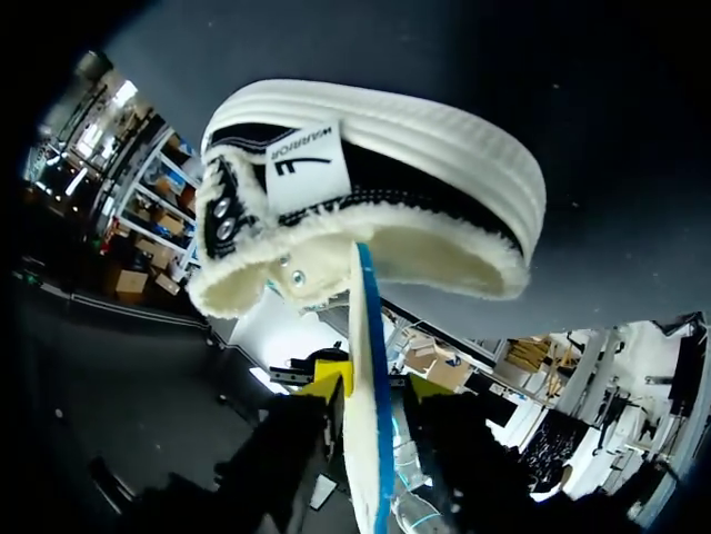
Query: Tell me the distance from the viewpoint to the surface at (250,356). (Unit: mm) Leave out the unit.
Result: 3594
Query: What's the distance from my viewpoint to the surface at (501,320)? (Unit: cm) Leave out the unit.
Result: 27.8
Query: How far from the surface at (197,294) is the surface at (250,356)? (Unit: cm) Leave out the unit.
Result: 423.5
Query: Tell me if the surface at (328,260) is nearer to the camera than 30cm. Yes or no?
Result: Yes
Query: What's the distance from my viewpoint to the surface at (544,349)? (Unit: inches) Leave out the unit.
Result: 82.4
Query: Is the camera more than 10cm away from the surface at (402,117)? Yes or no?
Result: No
